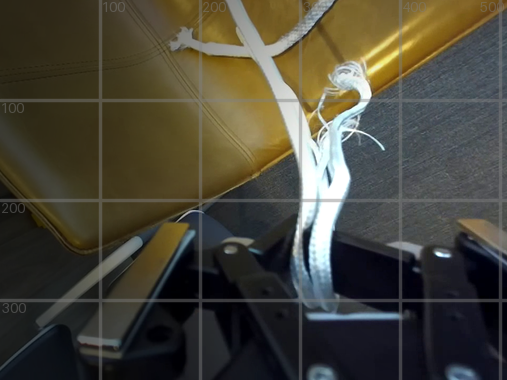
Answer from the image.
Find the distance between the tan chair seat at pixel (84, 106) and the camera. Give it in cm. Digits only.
37.1
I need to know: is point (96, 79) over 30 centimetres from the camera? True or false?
true
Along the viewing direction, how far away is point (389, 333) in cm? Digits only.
9.3
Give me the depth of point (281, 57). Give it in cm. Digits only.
47.7
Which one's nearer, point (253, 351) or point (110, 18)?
point (253, 351)
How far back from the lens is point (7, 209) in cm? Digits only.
113.3
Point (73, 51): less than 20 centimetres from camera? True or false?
false
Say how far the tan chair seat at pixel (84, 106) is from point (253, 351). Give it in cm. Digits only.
35.5
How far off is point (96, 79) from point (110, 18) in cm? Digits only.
11.6
